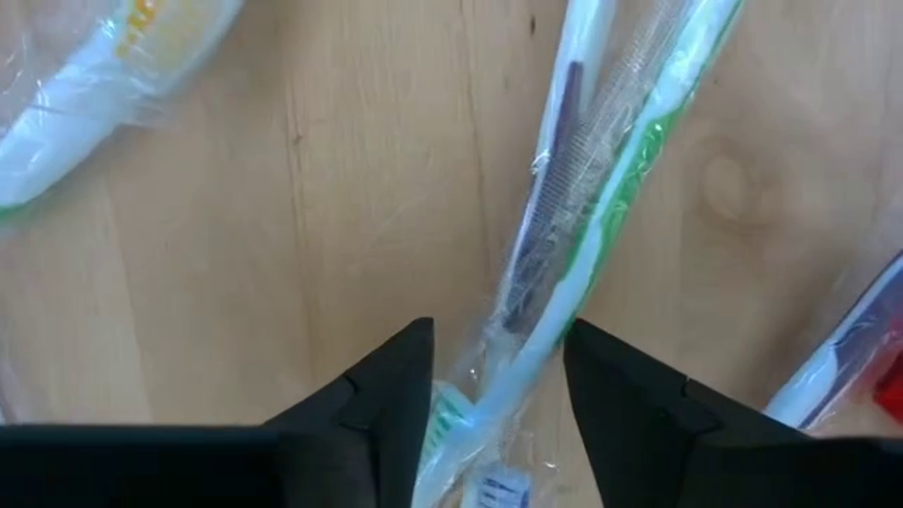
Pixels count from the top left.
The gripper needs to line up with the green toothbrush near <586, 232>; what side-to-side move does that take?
Estimate: 0.7 inches right.
